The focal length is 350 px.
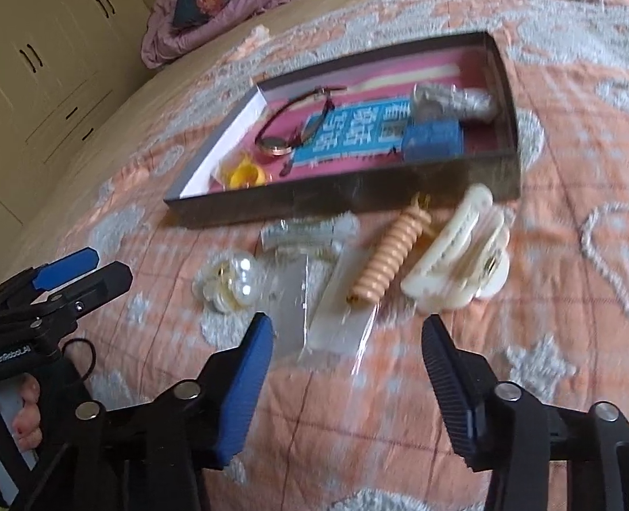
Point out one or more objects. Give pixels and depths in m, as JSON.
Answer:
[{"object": "orange spiral clip", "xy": [392, 254], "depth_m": 0.185}]

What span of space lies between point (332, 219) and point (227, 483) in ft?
0.637

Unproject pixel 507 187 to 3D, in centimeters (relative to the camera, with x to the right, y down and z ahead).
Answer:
(11.5, -4.0, 18.6)

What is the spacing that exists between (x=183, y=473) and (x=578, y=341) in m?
0.167

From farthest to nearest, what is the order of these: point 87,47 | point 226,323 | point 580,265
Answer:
point 87,47
point 226,323
point 580,265

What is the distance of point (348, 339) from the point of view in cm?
19.8

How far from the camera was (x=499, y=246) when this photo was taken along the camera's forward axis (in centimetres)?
17.4

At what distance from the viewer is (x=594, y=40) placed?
0.253 m

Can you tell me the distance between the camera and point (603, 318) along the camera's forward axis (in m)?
0.127

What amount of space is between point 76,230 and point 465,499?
65.4 cm

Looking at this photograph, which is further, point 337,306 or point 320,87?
point 320,87

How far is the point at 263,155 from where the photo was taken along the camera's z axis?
1.169ft

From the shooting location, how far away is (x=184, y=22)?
1295 mm

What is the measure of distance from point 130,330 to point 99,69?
2594 mm

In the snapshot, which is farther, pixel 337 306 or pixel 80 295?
pixel 337 306

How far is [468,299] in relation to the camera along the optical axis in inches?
6.69

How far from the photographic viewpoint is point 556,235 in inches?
6.48

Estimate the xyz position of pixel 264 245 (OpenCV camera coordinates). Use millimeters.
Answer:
(-35, -7, 249)
